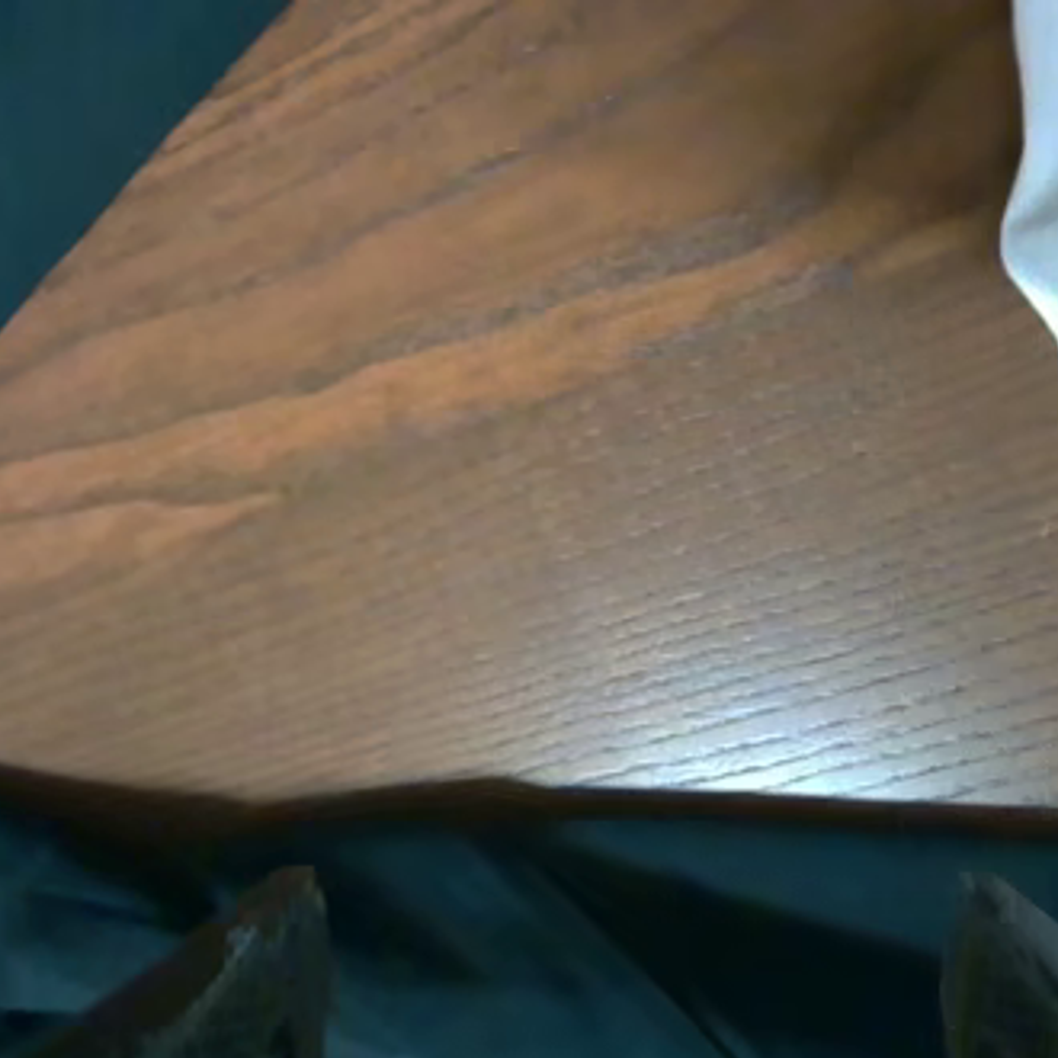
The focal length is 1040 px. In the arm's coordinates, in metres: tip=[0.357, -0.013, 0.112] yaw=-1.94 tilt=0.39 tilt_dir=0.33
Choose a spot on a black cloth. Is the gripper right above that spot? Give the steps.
Black cloth: at (652, 979)
Going straight down, the gripper lands at: (796, 666)
Gap right in the picture ≈ -0.028 m
Gap up in the picture ≈ -0.069 m
Picture right, in the arm's axes = (cos(yaw), sin(yaw)) = (cos(-1.94), sin(-1.94)) = (-0.361, -0.933)
Picture up, in the arm's axes = (-sin(yaw), cos(yaw)) = (0.933, -0.361)
Move = gap right × picture right + gap up × picture up = -0.028 × (-0.361, -0.933) + (-0.069) × (0.933, -0.361) = (-0.054, 0.051) m
Target = tip + move = (0.357, -0.013) + (-0.054, 0.051) = (0.303, 0.038) m
Distance to move = √((-0.054)² + 0.051²) = 0.074 m
Lined up (within 0.02 m)? 0.074 ≥ 0.02, so no
